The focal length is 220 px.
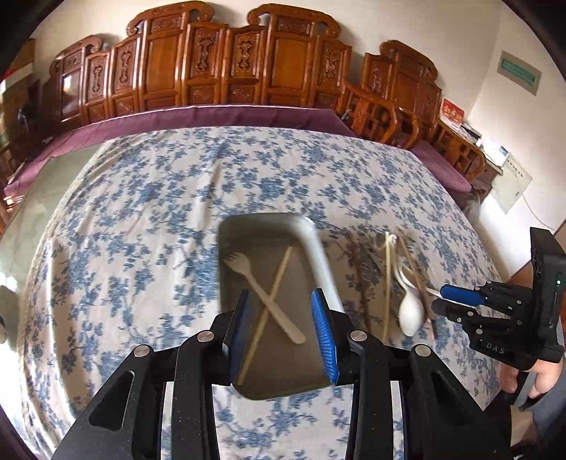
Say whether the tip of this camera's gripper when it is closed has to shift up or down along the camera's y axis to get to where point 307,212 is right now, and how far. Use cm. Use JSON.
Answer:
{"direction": "up", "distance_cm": 8.3}

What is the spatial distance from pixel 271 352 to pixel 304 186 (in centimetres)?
30.3

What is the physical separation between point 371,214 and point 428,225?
0.531 ft

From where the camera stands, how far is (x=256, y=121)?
2.720 ft

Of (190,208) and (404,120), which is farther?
(404,120)

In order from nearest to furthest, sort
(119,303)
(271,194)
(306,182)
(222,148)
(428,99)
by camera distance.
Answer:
(119,303) → (271,194) → (306,182) → (222,148) → (428,99)

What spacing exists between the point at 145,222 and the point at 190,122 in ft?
2.26

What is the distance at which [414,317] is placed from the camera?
244 millimetres

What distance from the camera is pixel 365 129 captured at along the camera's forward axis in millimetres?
870

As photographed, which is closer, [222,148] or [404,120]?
[222,148]

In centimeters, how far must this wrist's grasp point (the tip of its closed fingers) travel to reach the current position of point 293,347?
12.8

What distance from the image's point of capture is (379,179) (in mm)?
481

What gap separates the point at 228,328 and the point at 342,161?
50.7 centimetres

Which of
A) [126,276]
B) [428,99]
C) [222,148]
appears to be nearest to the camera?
[126,276]

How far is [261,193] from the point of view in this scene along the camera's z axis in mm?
375

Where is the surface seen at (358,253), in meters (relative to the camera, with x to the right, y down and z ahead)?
(0.119, 0.020, 0.327)

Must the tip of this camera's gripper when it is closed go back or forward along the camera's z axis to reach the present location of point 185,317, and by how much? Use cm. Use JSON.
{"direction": "forward", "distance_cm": 9.5}

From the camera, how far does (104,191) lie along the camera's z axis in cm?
32.4

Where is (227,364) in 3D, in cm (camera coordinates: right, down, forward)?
(-1.9, 4.2, 6.5)

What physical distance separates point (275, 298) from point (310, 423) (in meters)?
0.16

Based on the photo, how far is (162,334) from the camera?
0.21 metres

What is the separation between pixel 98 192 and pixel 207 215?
0.875 feet

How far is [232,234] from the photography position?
10.72 inches

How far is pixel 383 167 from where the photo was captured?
531 mm

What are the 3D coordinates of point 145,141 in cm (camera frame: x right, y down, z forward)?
(-35.8, -26.1, 44.3)

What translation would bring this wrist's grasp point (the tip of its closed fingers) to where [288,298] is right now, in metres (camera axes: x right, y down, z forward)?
(0.007, 0.036, 0.132)

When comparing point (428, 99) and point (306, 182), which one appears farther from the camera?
point (428, 99)
